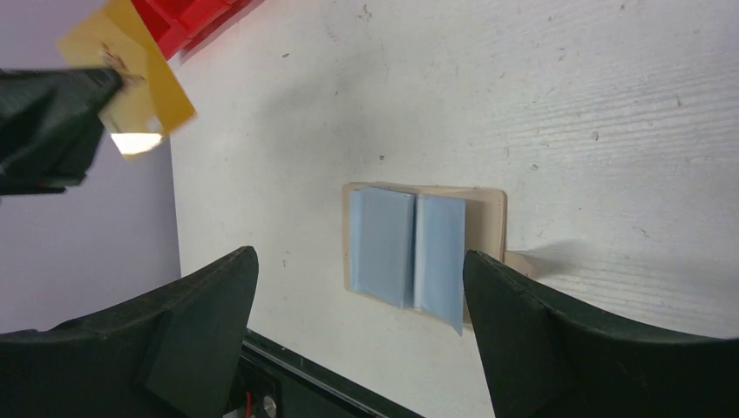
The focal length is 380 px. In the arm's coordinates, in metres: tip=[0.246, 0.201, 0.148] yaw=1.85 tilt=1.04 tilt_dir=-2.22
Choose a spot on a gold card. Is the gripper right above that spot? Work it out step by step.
Gold card: pixel (109, 41)
Where the gripper would land: (517, 218)
Offset right in the picture ≈ -0.167 m
Offset up in the picture ≈ 0.108 m
Picture right, in the arm's axes = (cos(yaw), sin(yaw)) = (cos(1.85), sin(1.85)) = (-0.276, 0.961)
Picture up, in the arm's axes = (-sin(yaw), cos(yaw)) = (-0.961, -0.276)
Move = offset right × picture right + offset up × picture up = -0.167 × (-0.276, 0.961) + 0.108 × (-0.961, -0.276) = (-0.058, -0.190) m
New position = tip + move = (0.246, 0.201) + (-0.058, -0.190) = (0.188, 0.011) m
Length of the move = √((-0.058)² + (-0.190)²) = 0.199 m
Lined up (within 0.02 m)? 0.199 ≥ 0.02, so no
